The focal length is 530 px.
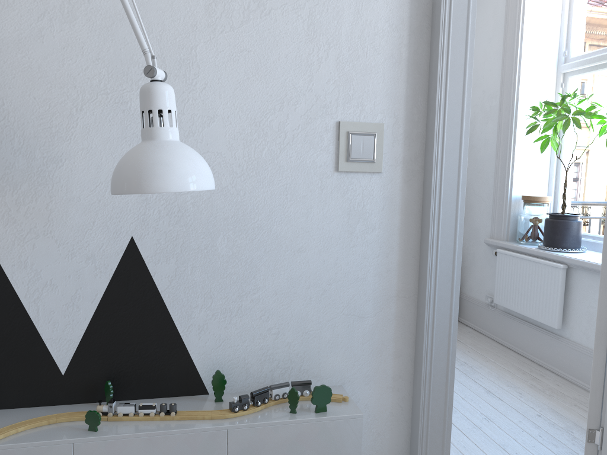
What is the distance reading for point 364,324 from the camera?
1435mm

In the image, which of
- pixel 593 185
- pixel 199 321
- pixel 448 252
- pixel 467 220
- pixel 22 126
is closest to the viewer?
pixel 22 126

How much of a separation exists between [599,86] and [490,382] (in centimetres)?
204

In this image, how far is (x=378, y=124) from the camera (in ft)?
4.50

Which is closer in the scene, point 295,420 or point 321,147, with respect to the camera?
point 295,420

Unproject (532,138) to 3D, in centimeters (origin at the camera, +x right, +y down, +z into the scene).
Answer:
(163, -67, 375)

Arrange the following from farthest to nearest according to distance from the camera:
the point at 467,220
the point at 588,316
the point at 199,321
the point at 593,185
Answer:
1. the point at 467,220
2. the point at 593,185
3. the point at 588,316
4. the point at 199,321

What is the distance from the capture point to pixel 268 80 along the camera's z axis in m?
1.30

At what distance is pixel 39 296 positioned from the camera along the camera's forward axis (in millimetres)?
1236

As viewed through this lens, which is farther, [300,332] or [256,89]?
[300,332]

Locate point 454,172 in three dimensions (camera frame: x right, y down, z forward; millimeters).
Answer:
(402, -157, 1394)

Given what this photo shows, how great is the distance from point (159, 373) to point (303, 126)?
721 mm

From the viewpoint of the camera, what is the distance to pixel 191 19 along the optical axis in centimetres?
124

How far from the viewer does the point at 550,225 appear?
3352mm

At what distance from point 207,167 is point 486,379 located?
2.67 meters

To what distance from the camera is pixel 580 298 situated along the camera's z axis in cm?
310

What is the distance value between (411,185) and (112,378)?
91 centimetres

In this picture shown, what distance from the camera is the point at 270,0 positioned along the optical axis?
128cm

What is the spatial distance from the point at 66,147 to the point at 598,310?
180 centimetres

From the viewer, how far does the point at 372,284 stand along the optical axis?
1427 mm

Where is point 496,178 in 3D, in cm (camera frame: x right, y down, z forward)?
(143, -39, 390)

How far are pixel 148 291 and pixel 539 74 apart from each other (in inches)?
134

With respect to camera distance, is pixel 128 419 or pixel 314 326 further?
pixel 314 326
